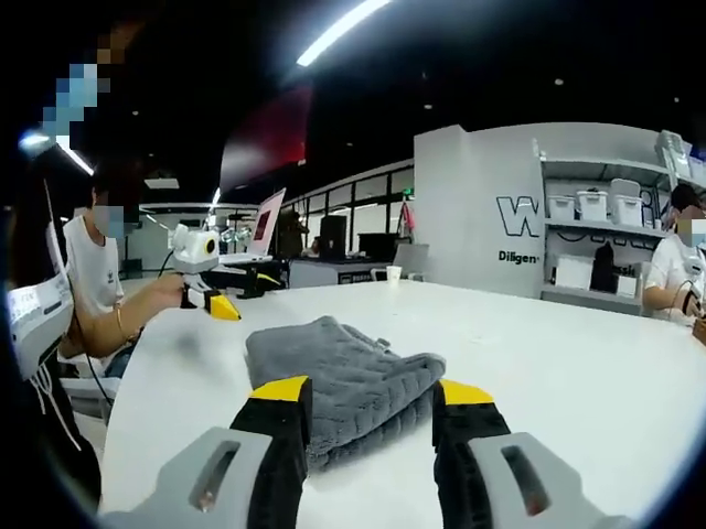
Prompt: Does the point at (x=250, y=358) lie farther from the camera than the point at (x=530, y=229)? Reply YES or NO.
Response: NO.

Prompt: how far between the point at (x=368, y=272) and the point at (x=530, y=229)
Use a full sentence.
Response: distance from the point at (x=368, y=272) to the point at (x=530, y=229) is roughly 1.98 m

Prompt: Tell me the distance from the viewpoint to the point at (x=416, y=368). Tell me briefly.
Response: The depth at the point at (x=416, y=368) is 0.22 m.

